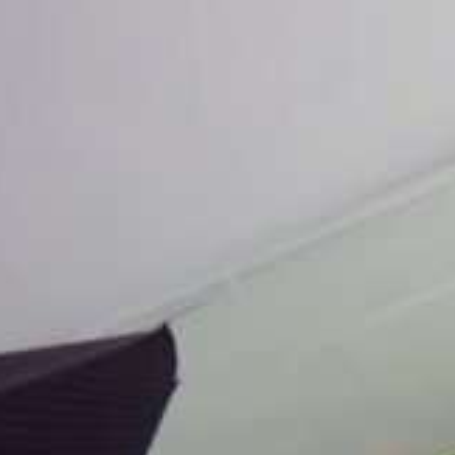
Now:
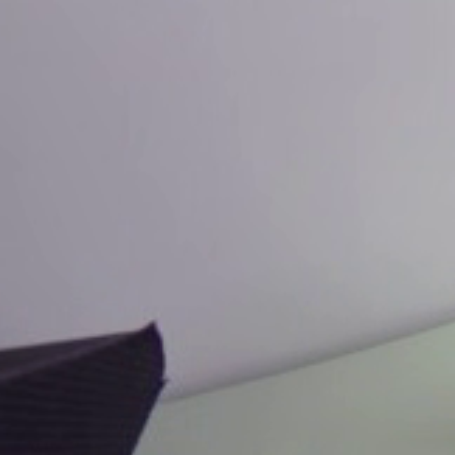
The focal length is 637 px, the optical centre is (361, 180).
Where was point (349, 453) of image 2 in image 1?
out of view
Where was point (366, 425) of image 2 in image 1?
out of view
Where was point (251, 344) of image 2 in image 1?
out of view
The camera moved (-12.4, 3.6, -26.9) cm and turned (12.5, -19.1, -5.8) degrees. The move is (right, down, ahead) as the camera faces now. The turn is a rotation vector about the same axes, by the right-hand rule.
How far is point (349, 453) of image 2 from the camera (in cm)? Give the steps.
Same point in image 1: out of view, so can't triangulate
Estimated depth ≈ 55.2 cm
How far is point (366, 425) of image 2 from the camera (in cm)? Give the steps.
Same point in image 1: out of view, so can't triangulate
Estimated depth ≈ 58.5 cm
